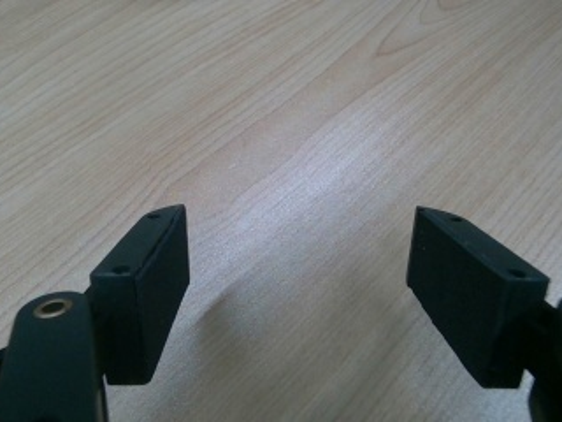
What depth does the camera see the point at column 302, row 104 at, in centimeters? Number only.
15.6
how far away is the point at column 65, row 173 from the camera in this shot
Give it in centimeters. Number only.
14.2
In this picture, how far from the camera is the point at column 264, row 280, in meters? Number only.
0.119
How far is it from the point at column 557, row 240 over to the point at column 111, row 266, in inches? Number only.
5.1
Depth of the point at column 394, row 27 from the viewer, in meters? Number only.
0.179
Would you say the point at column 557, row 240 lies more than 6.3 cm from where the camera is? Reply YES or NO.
YES
